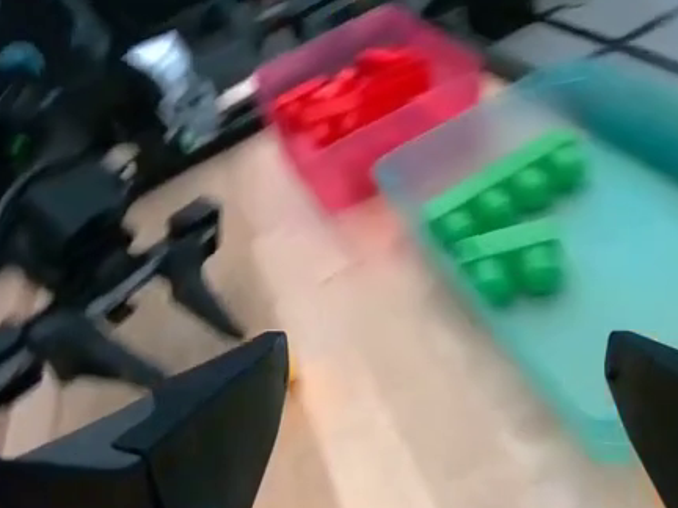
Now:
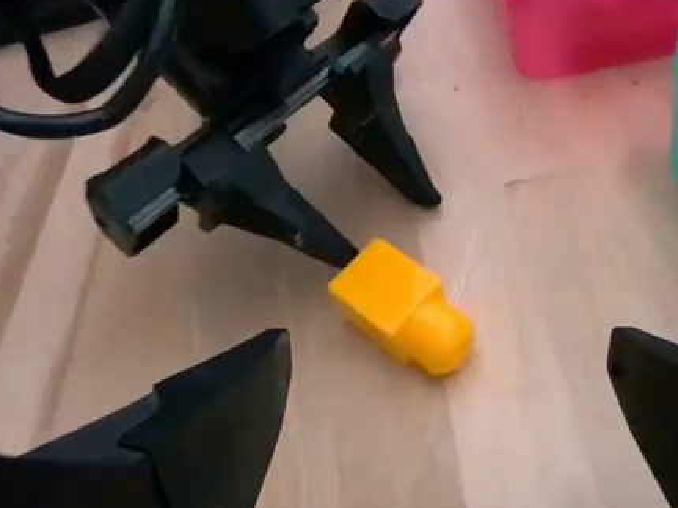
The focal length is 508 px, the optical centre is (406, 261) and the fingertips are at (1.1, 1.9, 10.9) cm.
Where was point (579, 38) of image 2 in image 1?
[351, 182]
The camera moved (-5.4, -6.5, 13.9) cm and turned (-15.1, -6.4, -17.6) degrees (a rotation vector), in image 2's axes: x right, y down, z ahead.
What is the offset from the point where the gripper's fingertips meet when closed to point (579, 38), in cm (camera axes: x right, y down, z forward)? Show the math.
In image 1: (351, 182)
Lens distortion: small
Corrected for the turn = (351, 182) rotated by (15.1, 6.4, 17.6) degrees = (455, 33)
Disparity in x = 455 - 579 = -124 px
Pixels from centre = 455 - 406 = 49 px
Depth = (focal length * move right - pixels from centre * move ahead) / disparity = (508 * (-5.4) - 49 * 13.9) / (-124) = (-2743.2 - 681.1) / (-124) = -3424.3 / (-124) = 27.6 cm
Right of the camera ~ 9.5 cm
Down from the camera ~ -12.3 cm
From the fingertips = (right, down, depth) - fingertips = (9.5, -12.3, 27.6) - (1.1, 1.9, 10.9) = (8.4, -14.2, 16.7) cm
Between the fingers? no
